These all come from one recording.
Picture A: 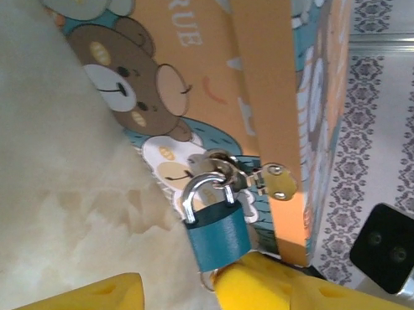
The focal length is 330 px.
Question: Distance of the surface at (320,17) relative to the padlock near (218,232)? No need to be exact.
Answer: ~8 centimeters

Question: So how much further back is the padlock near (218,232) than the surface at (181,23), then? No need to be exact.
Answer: ~5 centimeters

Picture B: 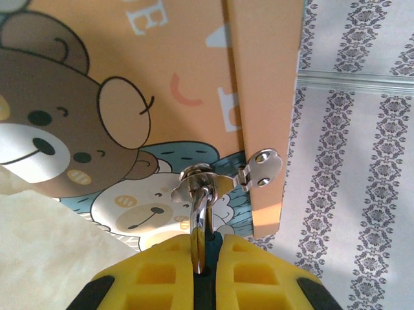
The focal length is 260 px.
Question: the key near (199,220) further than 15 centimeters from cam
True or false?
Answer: false

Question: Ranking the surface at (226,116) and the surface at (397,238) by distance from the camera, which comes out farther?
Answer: the surface at (397,238)

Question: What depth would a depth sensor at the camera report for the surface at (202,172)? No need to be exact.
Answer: ~8 centimeters

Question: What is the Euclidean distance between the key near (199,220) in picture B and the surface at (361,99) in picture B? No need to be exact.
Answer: ~81 centimeters

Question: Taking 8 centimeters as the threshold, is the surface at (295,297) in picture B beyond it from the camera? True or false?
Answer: false

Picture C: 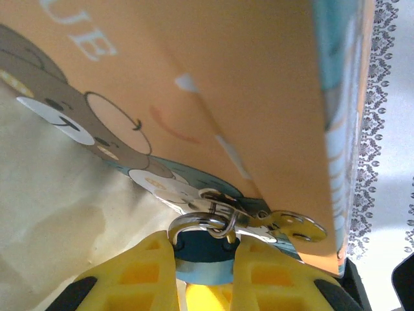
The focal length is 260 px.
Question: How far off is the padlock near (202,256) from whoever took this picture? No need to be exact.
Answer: ~8 centimeters

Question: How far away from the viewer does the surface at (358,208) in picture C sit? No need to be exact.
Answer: ~59 centimeters

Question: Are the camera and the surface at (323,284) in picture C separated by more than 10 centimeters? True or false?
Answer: false

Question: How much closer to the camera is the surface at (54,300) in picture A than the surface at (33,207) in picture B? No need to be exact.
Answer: 7 centimeters

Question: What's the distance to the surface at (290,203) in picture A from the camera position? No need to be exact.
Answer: ~13 centimeters

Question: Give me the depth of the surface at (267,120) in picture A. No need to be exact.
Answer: ~10 centimeters

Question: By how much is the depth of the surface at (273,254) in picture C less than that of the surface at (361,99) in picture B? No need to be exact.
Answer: 64 centimeters

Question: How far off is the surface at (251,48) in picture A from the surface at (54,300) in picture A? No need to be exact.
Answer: ~7 centimeters

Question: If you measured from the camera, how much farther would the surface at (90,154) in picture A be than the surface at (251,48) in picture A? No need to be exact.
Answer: ~4 centimeters

